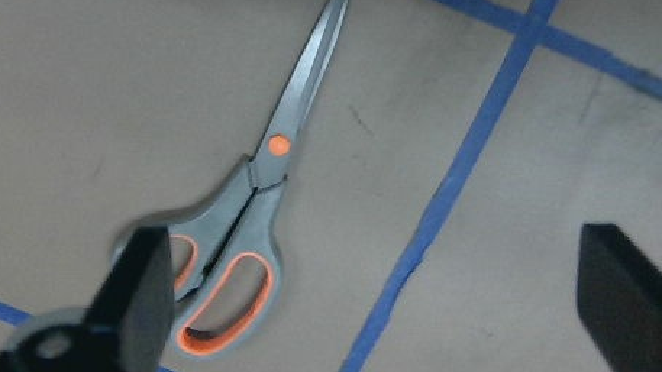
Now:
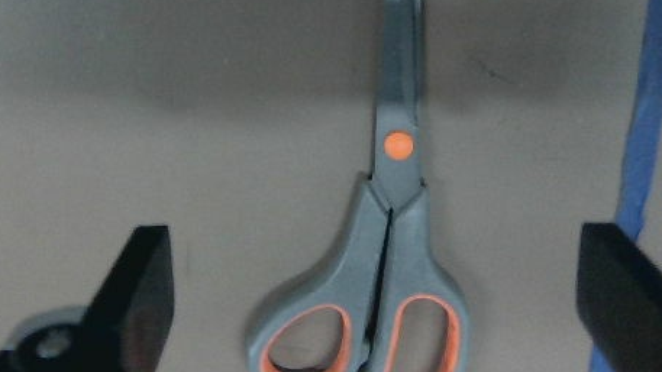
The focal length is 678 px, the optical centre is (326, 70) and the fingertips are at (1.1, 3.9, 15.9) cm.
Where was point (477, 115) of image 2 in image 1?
[339, 145]
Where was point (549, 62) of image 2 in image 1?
[400, 128]
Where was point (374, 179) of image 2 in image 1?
[253, 162]
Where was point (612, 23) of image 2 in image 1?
[449, 118]
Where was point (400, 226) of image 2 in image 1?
[258, 201]
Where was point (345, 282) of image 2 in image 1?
[204, 226]
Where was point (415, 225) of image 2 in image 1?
[268, 203]
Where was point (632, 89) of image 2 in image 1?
[446, 167]
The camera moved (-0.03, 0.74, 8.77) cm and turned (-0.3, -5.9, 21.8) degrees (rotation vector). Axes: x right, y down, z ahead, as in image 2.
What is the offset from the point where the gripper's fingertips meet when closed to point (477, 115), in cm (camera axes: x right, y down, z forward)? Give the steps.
Match in image 1: (339, 145)
Lens distortion: small
Corrected for the turn = (339, 145) rotated by (0.3, 5.9, -21.8) degrees = (434, 119)
Parallax in x = 434 - 477 = -43 px
Pixels from centre = 434 - 326 = 108 px
Depth = (focal length · move right - pixels from centre · move ahead) / parallax = (678 · (-0.03) - 108 · 8.77) / (-43) = (-20.34 - 947.16) / (-43) = -967.5 / (-43) = 22.5 cm
Right of the camera = (x - centre x) · depth / focal length = (477 - 326) · 22.5 / 678 = 5.0 cm
Down from the camera = (y - centre y) · depth / focal length = (115 - 70) · 22.5 / 678 = 1.5 cm
From the fingertips = (right, down, depth) - fingertips = (5.0, 1.5, 22.5) - (1.1, 3.9, 15.9) = (3.9, -2.4, 6.6) cm
Between the fingers? no
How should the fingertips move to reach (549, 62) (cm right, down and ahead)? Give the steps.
Match in image 1: (400, 128)
Lens distortion: small
Corrected for the turn = (400, 128) rotated by (0.3, 5.9, -21.8) degrees = (486, 80)
Parallax in x = 486 - 549 = -63 px
Pixels from centre = 486 - 326 = 160 px
Depth = (focal length · move right - pixels from centre · move ahead) / parallax = (678 · (-0.03) - 160 · 8.77) / (-63) = (-20.34 - 1403.2) / (-63) = -1423.54 / (-63) = 22.6 cm
Right of the camera = (x - centre x) · depth / focal length = (549 - 326) · 22.6 / 678 = 7.4 cm
Down from the camera = (y - centre y) · depth / focal length = (62 - 70) · 22.6 / 678 = -0.3 cm
From the fingertips = (right, down, depth) - fingertips = (7.4, -0.3, 22.6) - (1.1, 3.9, 15.9) = (6.3, -4.2, 6.7) cm
Between the fingers? no
